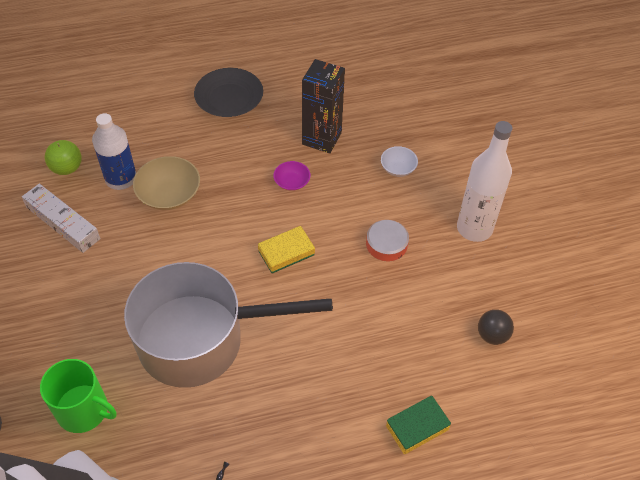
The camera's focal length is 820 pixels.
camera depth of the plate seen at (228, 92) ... 1.90 m.
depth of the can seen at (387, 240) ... 1.63 m.
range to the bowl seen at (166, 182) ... 1.75 m.
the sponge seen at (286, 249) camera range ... 1.62 m.
